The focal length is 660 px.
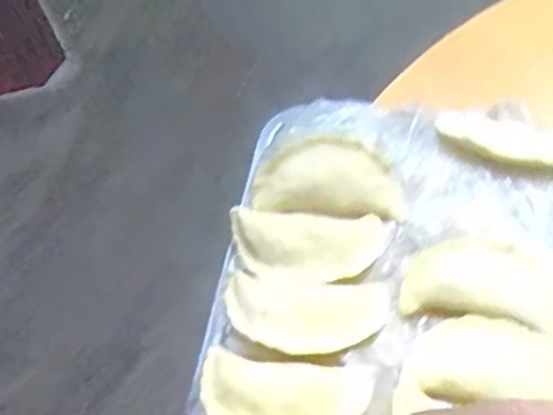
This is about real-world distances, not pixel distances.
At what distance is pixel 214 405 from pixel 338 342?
0.289 ft

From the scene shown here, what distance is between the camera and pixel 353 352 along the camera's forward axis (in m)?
0.430

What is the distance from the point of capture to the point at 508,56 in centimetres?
59.9

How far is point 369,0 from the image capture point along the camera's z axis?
1797 millimetres

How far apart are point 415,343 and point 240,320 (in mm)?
119

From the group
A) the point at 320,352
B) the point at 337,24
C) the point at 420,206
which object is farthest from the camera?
the point at 337,24

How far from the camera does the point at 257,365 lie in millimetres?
431

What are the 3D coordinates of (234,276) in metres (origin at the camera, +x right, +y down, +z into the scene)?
(-0.029, 0.049, 0.475)

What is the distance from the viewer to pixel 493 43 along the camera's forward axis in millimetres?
597

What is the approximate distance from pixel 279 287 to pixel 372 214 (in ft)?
0.287

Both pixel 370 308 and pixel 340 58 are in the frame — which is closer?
pixel 370 308

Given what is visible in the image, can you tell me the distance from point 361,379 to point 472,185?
171mm

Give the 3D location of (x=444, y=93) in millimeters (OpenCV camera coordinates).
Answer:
(152, -103, 582)

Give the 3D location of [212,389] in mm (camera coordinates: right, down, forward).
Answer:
(-40, 117, 431)

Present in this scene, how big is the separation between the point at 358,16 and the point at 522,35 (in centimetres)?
126.7

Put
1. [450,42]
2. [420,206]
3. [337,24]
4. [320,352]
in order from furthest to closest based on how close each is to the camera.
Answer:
[337,24]
[450,42]
[420,206]
[320,352]

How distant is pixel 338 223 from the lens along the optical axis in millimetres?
474

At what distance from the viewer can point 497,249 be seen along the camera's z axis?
0.439 meters

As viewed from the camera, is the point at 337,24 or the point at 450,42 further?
the point at 337,24

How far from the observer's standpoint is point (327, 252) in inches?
18.21

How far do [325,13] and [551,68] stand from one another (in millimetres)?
1296

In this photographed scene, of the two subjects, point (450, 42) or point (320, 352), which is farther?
point (450, 42)

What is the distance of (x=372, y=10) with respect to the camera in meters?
1.816
